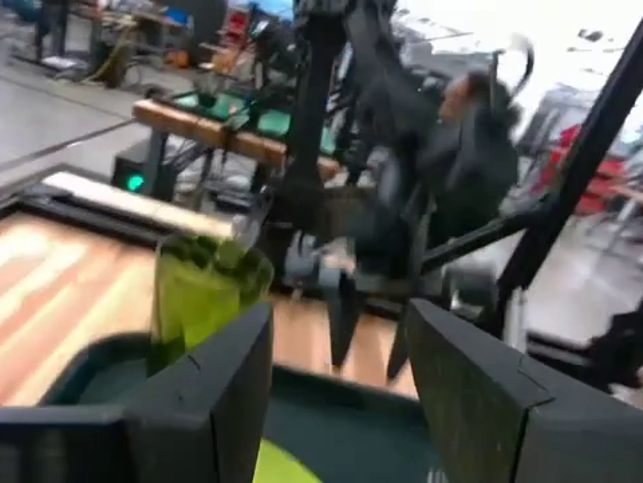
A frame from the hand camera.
Operator: distance camera the spot at 340,443
Use a full sentence.
Robot: Relative to the camera, the spot at 340,443 sits at a depth of 412 millimetres.
Operator: Camera-to-spot at 127,145 range? Use a full sentence.
Robot: The camera sees the spot at 127,145 at a depth of 3529 millimetres.
Operator: Give me the depth of the spot at 126,145. Use a full sentence.
Robot: Judging by eye, the spot at 126,145 is 3515 millimetres from the camera.
Operator: In terms of distance to the camera, which is greater: the spot at 149,361 or the spot at 611,324? Use a full sentence.
Robot: Between the spot at 149,361 and the spot at 611,324, the object deeper in the scene is the spot at 611,324.
Operator: How much distance lies between the spot at 127,145 and the spot at 340,443, point to point? Use a full sentence.
Robot: The spot at 127,145 and the spot at 340,443 are 3650 millimetres apart.
Operator: So how far away from us is the spot at 549,383 in this picture? Use a full sentence.
Robot: From the lens, the spot at 549,383 is about 66 millimetres away.
Operator: How far is the spot at 374,247 from me, looking through this camera? Tell me briefly.
Robot: The spot at 374,247 is at a depth of 361 millimetres.
